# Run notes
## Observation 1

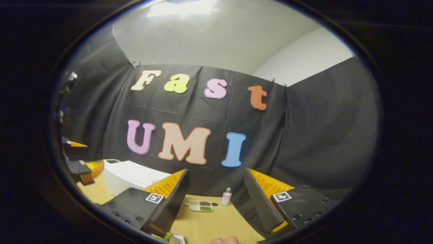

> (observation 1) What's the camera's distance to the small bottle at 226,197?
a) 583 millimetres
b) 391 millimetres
a
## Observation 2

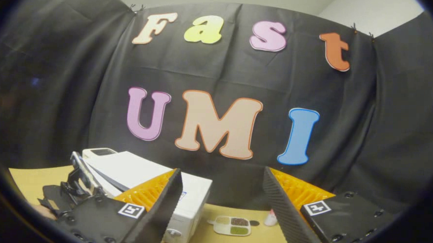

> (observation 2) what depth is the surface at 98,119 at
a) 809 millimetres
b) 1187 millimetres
a
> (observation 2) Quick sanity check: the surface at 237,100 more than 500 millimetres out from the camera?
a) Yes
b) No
a
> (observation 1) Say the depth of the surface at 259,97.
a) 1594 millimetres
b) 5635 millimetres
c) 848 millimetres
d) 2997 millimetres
c
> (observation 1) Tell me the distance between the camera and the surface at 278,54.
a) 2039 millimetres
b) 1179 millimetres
b
